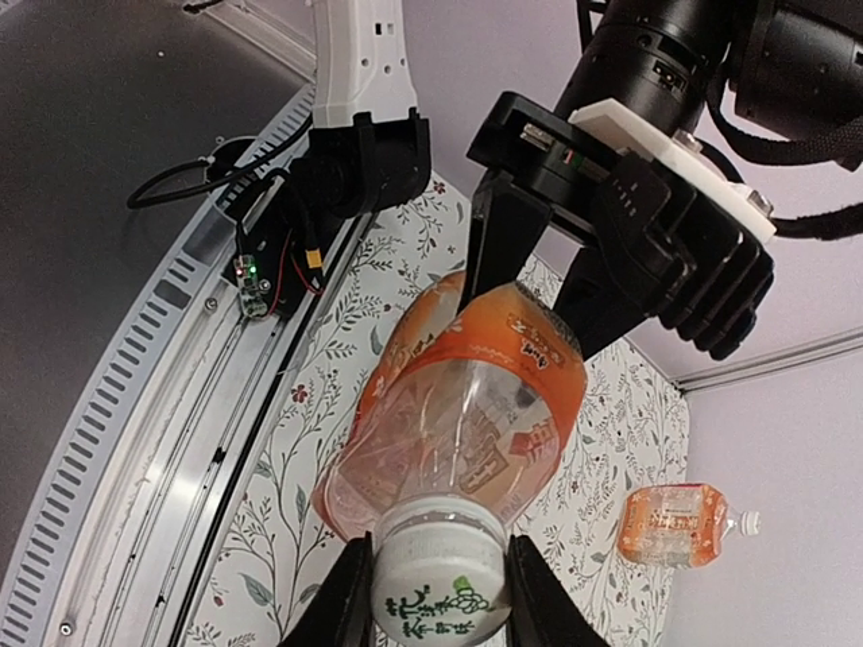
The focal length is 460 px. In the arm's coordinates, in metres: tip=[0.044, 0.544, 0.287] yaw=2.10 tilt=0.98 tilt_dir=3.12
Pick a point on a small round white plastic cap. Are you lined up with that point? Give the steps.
Small round white plastic cap: pixel (433, 582)
Spot straight below the gripper: (439, 555)
Gap right in the picture ≈ -0.012 m
Gap up in the picture ≈ -0.002 m
Picture right, in the arm's axes = (cos(yaw), sin(yaw)) = (cos(2.10), sin(2.10)) = (-0.505, 0.863)
Picture up, in the arm's axes = (-sin(yaw), cos(yaw)) = (-0.863, -0.505)
Move = gap right × picture right + gap up × picture up = -0.012 × (-0.505, 0.863) + (-0.002) × (-0.863, -0.505) = (0.008, -0.009) m
Target = tip + move = (0.044, 0.544) + (0.008, -0.009) = (0.052, 0.535) m
Distance to move = √(0.008² + (-0.009)²) = 0.012 m
Lined up (within 0.02 m)? 0.012 < 0.02, so yes
